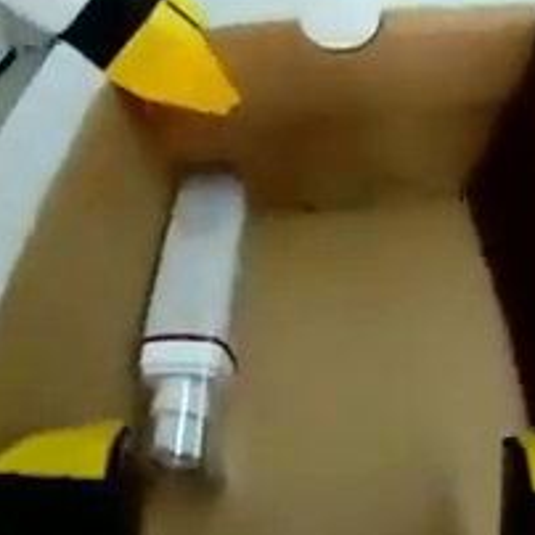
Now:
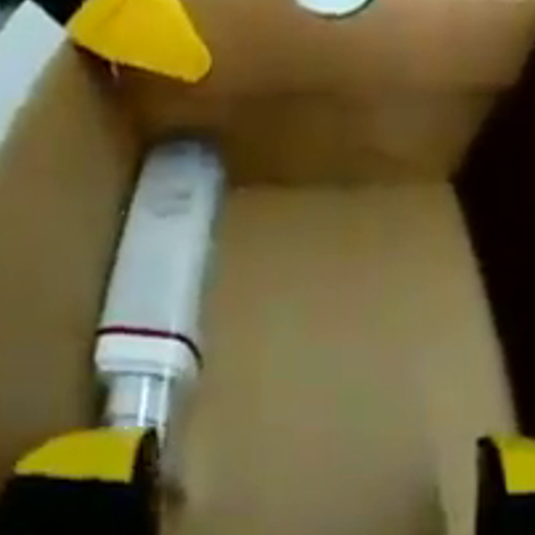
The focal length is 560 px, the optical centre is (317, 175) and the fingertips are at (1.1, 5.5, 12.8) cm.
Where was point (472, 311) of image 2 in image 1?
[485, 316]
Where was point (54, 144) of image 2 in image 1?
[99, 175]
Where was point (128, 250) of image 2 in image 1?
[168, 266]
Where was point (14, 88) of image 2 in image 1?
[61, 126]
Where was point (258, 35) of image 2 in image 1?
[277, 72]
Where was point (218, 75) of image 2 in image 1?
[244, 108]
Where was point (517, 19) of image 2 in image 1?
[509, 44]
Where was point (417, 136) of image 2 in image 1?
[427, 155]
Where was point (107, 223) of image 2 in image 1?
[149, 243]
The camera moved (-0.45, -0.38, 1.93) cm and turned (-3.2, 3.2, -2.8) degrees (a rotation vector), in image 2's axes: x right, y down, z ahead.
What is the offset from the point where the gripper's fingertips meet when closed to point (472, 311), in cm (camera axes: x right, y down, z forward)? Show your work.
Match in image 1: (485, 316)
Lens distortion: noticeable, but triangulation still works here
With the camera's turn undone = (485, 316) rotated by (3.2, -3.2, 2.8) degrees = (443, 288)
Disparity in x = 443 − 472 = -29 px
Pixels from centre = 443 − 317 = 126 px
Depth = (focal length × move right − pixels from centre × move ahead) / disparity = (560 × (-0.45) − 126 × 1.93) / (-29) = (-252 − 243.18) / (-29) = -495.18 / (-29) = 17.1 cm
Right of the camera ≈ 5.0 cm
Down from the camera ≈ 4.4 cm
From the fingertips = (right, down, depth) − fingertips = (5.0, 4.4, 17.1) − (1.1, 5.5, 12.8) = (3.9, -1.1, 4.3) cm
Would the fingertips close on that exact spot? no
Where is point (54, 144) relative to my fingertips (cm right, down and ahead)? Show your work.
Match in image 1: (99, 175)
Lens distortion: too large to triangulate
Estimated depth ≈ 14.0 cm
Right of the camera ≈ -7.2 cm
Down from the camera ≈ -0.8 cm
From the fingertips = (right, down, depth) − fingertips = (-7.2, -0.8, 14.0) − (1.1, 5.5, 12.8) = (-8.3, -6.3, 1.2) cm
Would the fingertips close on that exact spot? no
